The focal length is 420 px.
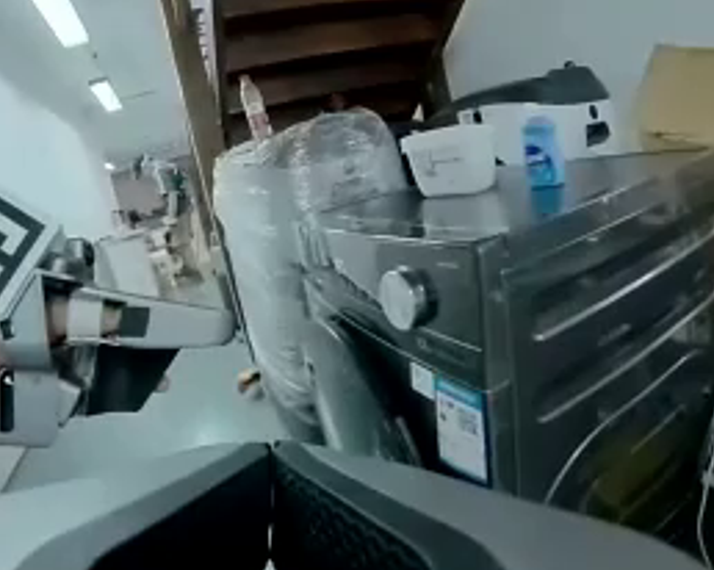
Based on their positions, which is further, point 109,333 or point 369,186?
point 369,186

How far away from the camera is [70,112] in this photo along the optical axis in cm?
328.6

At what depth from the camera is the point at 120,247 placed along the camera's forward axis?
3.543 meters

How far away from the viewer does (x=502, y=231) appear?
1.195 ft

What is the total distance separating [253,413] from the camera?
1.791 meters

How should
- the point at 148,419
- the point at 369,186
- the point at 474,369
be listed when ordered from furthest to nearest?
the point at 148,419 > the point at 369,186 > the point at 474,369

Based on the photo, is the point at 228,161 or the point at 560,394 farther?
the point at 228,161

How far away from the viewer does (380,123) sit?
125.9cm

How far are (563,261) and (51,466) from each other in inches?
78.21

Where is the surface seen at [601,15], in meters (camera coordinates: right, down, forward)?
(0.988, -0.999, 1.357)

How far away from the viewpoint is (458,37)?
1.998 m

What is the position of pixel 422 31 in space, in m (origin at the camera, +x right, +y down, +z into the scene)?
(0.377, -1.297, 1.966)

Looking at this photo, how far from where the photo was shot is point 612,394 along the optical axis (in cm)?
46.3

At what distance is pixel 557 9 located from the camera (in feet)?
4.896

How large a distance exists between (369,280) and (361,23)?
1794mm

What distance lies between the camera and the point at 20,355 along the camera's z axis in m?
0.190

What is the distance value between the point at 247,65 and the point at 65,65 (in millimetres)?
2708

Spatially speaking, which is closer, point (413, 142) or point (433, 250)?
point (433, 250)

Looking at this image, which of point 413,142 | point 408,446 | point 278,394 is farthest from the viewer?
point 278,394

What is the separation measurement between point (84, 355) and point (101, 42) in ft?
12.547

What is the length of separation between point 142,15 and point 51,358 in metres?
3.572

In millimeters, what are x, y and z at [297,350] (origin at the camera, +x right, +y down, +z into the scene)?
(-180, 203, 1281)

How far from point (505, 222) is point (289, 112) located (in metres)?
1.901
